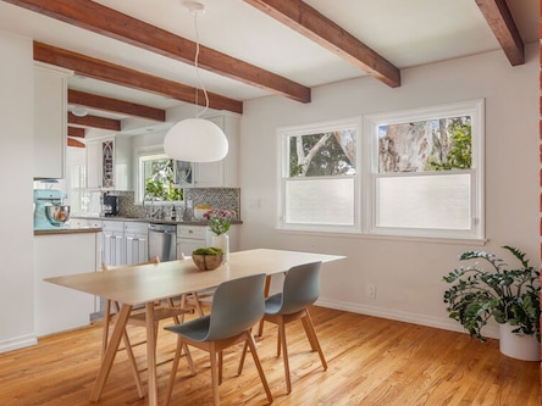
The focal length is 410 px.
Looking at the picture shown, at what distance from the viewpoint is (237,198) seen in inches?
211

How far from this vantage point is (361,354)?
10.3 ft

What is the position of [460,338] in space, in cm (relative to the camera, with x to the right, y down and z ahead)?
(161, 115, 353)

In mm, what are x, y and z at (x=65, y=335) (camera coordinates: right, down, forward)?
(-1759, 1136, 3449)

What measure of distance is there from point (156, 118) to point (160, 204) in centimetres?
143

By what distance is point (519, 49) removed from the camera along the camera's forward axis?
3.11 m

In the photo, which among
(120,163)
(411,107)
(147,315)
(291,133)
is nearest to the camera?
(147,315)

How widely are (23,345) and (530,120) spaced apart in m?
4.41

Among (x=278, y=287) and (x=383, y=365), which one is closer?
(x=383, y=365)

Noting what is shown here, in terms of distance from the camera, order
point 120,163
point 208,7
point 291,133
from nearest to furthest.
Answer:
1. point 208,7
2. point 291,133
3. point 120,163

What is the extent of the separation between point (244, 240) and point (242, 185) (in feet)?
2.31

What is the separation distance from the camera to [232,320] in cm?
212

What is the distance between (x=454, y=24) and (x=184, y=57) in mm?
2031

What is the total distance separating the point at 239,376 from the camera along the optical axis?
2.73m

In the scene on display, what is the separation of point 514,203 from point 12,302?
13.5 ft

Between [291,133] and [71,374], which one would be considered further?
[291,133]

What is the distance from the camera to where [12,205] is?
10.3 feet

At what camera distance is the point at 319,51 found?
3.52 metres

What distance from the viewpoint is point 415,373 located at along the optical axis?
2802mm

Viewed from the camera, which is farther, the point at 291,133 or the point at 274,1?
the point at 291,133

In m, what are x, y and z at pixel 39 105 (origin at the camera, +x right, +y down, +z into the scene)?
(-1.96, -0.83, 3.41)

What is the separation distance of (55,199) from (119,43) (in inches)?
62.3

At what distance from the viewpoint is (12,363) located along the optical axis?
9.39 feet
